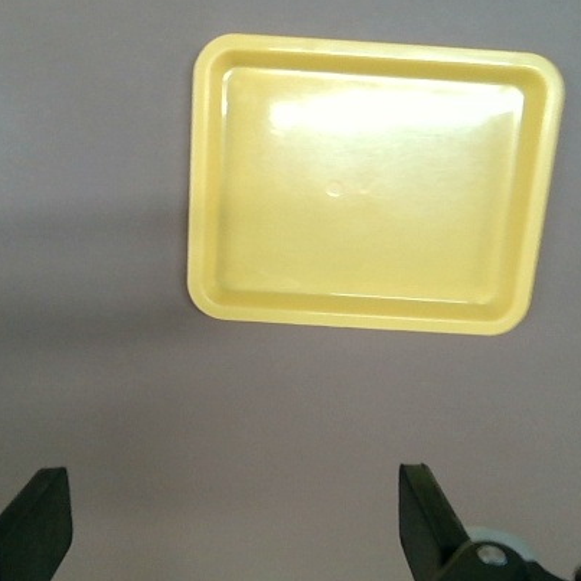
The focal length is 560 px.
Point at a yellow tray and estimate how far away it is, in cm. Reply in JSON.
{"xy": [372, 176], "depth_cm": 54.3}
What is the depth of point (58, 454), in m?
0.608
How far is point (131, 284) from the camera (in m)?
0.567
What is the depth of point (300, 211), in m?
0.551
